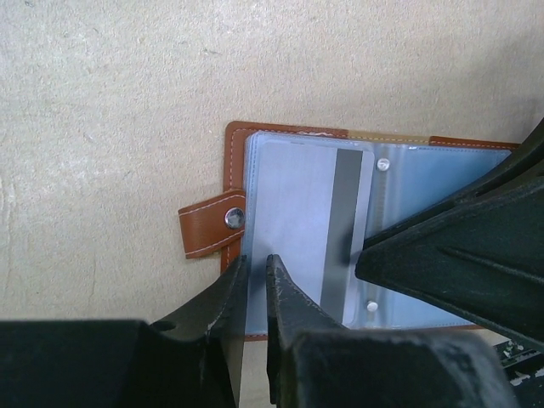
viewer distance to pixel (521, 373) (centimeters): 20.4
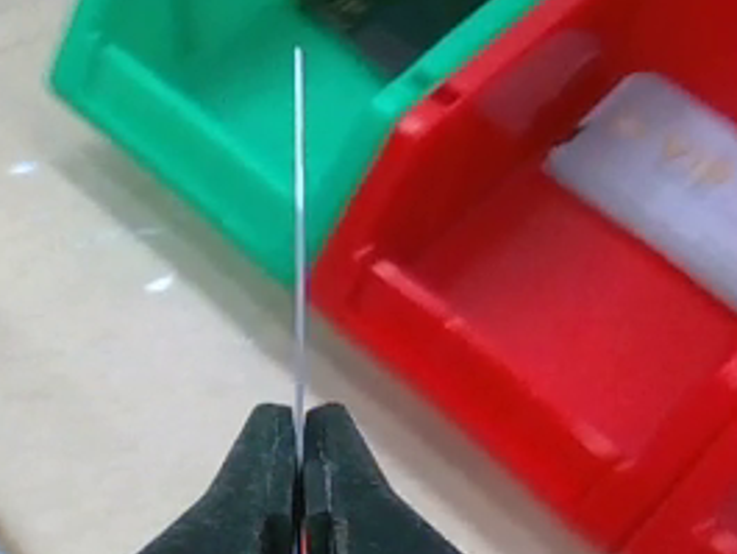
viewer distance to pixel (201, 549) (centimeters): 9.2
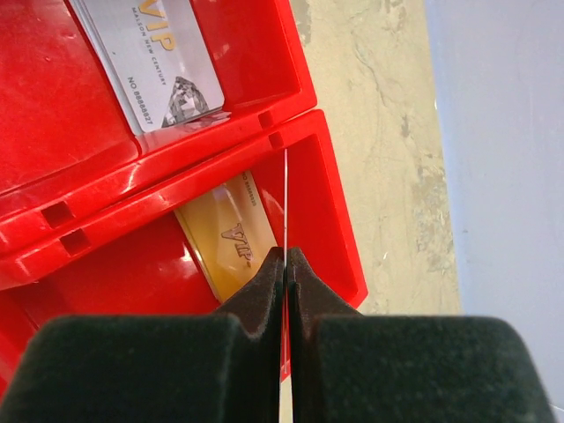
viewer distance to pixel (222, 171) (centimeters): 13.9
